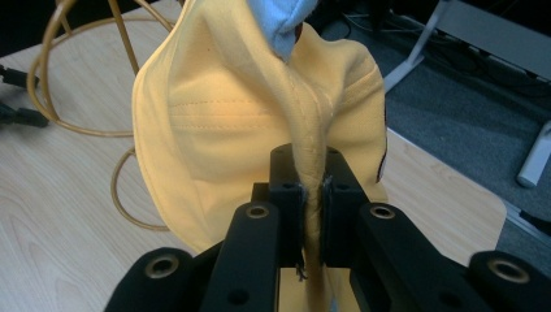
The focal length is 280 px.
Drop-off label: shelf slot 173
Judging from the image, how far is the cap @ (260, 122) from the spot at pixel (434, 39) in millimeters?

approximately 2045 millimetres

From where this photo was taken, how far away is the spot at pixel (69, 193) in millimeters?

approximately 366 millimetres

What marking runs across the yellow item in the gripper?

Rows of stitching

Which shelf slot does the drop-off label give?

Slot 173

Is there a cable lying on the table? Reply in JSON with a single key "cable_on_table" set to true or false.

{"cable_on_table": true}

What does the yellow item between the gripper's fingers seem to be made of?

It seems to be made of soft fabric.

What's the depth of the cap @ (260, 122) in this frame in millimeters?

approximately 123 millimetres

